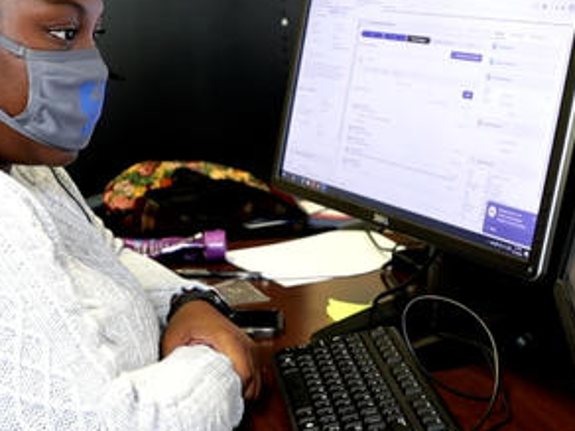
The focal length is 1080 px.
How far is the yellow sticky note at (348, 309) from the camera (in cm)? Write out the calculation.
Edge pixels: (327, 302), (369, 308)
Physical span ≈ 5.8 cm
Span in pixels = sqrt((369 - 327)^2 + (308 - 302)^2) = 42 px
Depth = focal length * physical span / span in pixels = 1080 * 5.8 / 42 = 149.1 cm
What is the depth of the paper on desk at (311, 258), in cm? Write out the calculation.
Edge pixels: (238, 268), (394, 242)
Physical span ≈ 25.5 cm
Span in pixels = sqrt((394 - 238)^2 + (268 - 242)^2) = 158 px
Depth = focal length * physical span / span in pixels = 1080 * 25.5 / 158 = 174.3 cm
